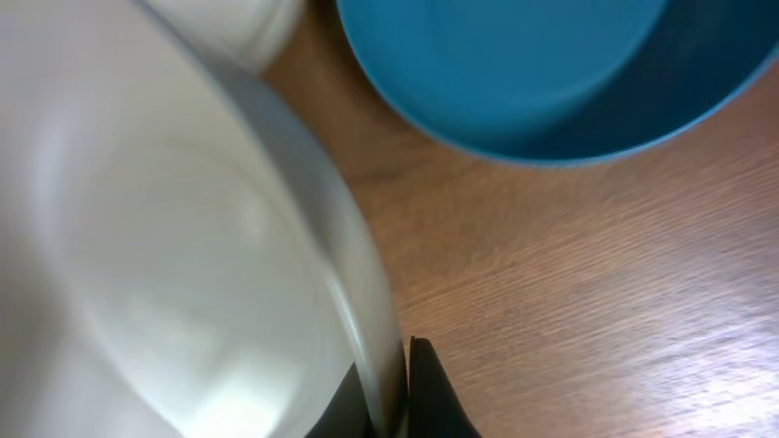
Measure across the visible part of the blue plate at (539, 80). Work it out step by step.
True span ~ 15.4 cm
Edge pixels: (373, 82), (746, 82)
Span in the image = 746 - 373 = 373 px
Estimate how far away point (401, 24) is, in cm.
22.0
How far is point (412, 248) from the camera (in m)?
0.231
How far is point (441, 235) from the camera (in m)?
0.227
